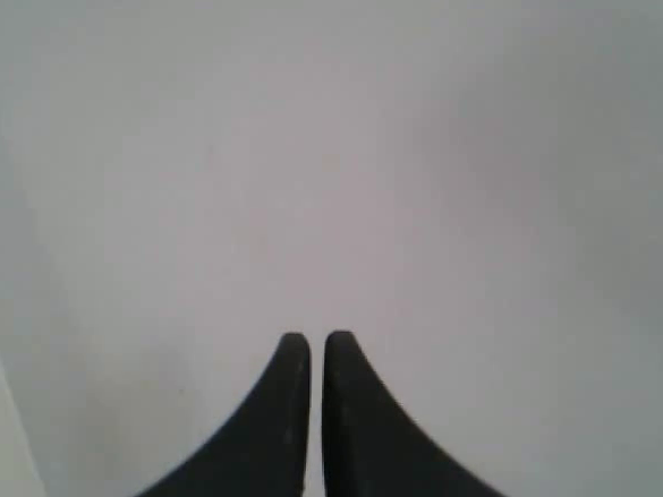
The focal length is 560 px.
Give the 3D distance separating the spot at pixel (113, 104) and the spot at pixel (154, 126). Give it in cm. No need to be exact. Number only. 9
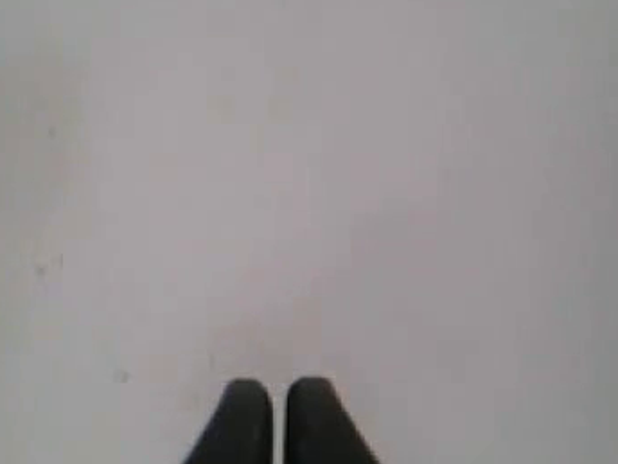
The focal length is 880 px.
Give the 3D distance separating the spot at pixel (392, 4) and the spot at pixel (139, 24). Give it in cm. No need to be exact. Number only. 25
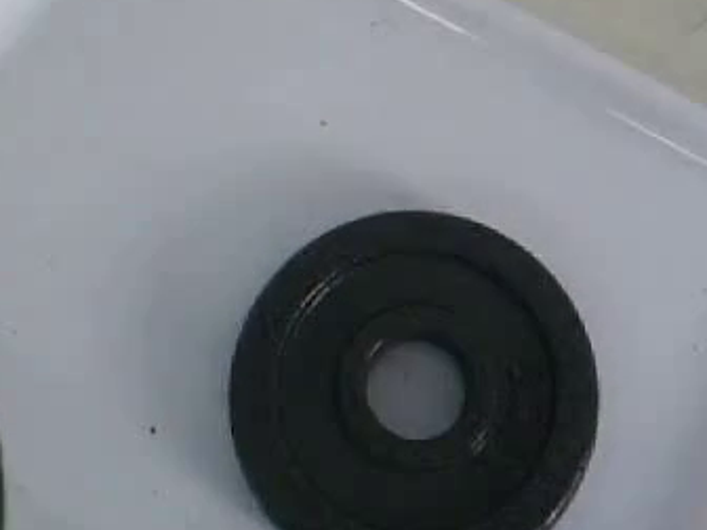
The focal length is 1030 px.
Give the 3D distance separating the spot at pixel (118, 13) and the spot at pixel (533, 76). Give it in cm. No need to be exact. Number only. 12
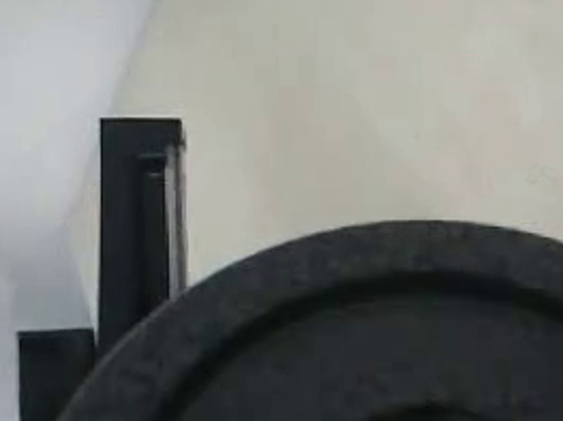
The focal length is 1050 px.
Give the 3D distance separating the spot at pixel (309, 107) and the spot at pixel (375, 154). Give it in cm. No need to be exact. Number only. 8
